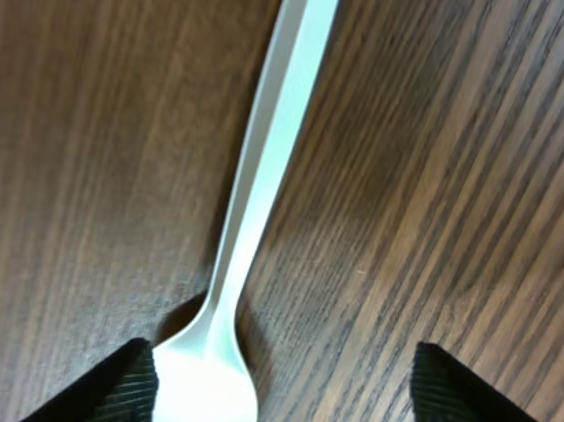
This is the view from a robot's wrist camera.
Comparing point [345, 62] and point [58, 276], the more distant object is point [58, 276].
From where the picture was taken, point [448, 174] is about 0.103 metres away.
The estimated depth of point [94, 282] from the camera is 0.122 metres.
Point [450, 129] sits 0.100 metres from the camera.
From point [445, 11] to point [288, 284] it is 0.073 metres.
